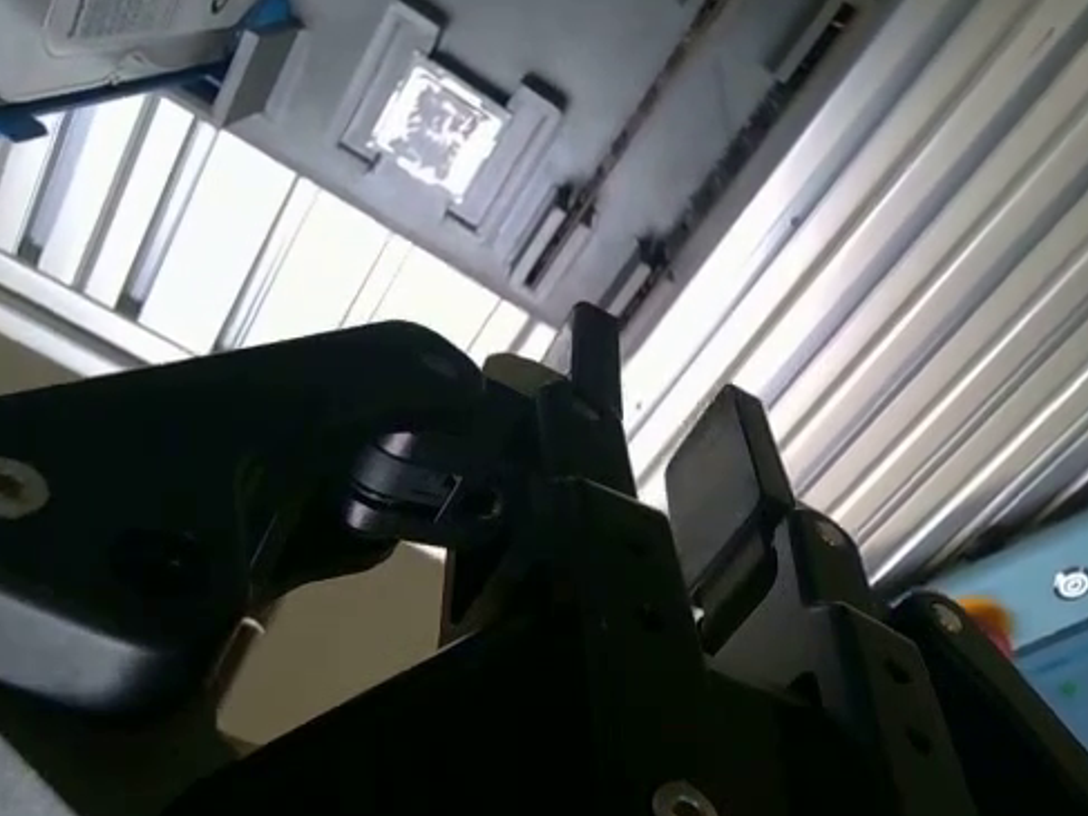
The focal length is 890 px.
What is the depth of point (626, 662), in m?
0.073
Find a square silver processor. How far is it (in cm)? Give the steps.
Position in the image: (438, 130)
Opposite edges: (389, 98), (485, 159)
Size in the image = √((485 − 389)² + (159 − 98)²) = 114 px
Actual size ≈ 3.7 cm
Depth = focal length × actual size / size in the image = 890 × 3.7 / 114 = 28.9 cm
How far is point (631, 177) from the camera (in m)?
0.316
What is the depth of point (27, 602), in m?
0.060
